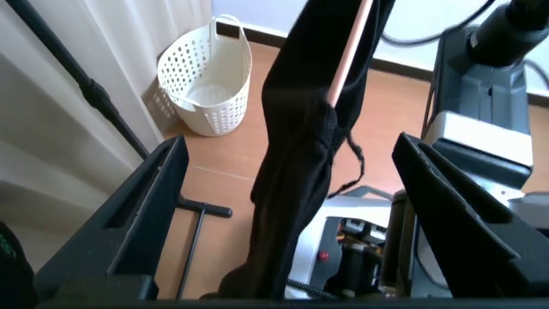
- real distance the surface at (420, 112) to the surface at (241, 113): 95.9 centimeters
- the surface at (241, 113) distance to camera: 130.0 centimeters
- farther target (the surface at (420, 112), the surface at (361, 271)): the surface at (420, 112)
